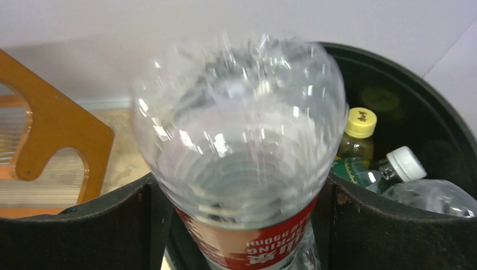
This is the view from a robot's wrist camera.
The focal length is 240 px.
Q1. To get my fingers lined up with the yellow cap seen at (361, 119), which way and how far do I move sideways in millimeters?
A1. right by 120 mm

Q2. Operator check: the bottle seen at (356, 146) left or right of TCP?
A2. right

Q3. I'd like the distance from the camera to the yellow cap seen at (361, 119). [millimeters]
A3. about 241 mm

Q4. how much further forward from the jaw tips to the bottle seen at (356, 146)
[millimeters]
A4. about 66 mm

